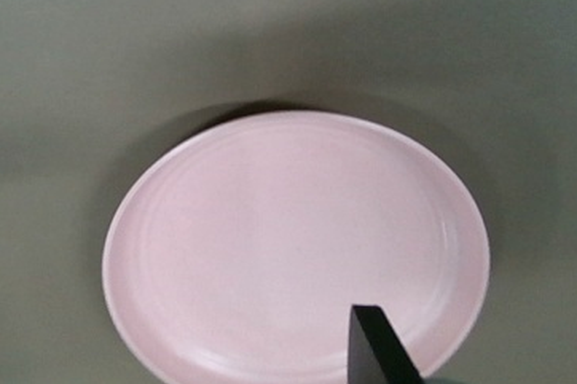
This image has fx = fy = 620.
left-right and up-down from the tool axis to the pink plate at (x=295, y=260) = 6 cm to the right, 4 cm down
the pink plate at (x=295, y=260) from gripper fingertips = 19 cm
